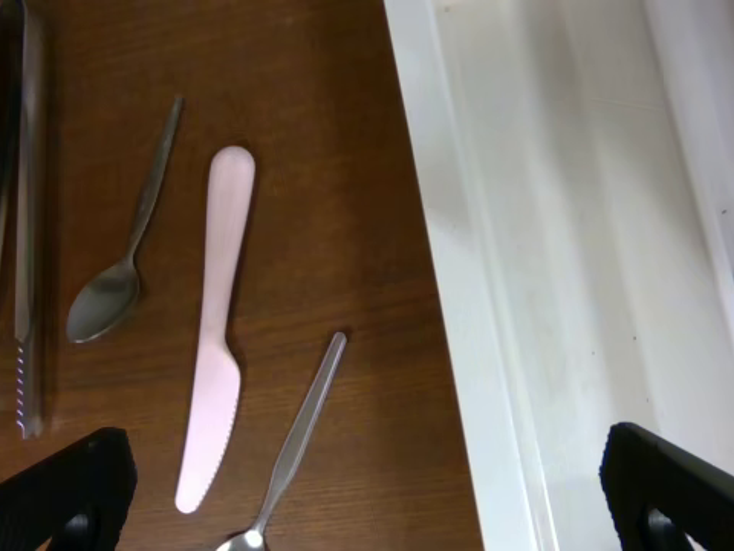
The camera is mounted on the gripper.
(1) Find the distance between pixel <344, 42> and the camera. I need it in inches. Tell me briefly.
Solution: About 9.7 in from the camera.
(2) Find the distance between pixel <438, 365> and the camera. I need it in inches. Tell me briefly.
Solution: About 8.7 in from the camera.
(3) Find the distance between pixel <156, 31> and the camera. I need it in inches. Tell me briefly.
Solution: About 10.6 in from the camera.
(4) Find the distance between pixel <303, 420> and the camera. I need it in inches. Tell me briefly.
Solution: About 9.1 in from the camera.
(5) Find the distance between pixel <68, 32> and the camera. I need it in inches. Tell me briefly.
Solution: About 11.0 in from the camera.
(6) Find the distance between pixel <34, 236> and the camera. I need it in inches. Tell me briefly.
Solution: About 10.5 in from the camera.
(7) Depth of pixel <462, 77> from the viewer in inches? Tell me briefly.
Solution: Depth: 9.2 in.
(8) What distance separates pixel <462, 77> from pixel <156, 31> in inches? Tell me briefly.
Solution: Approximately 6.6 in.
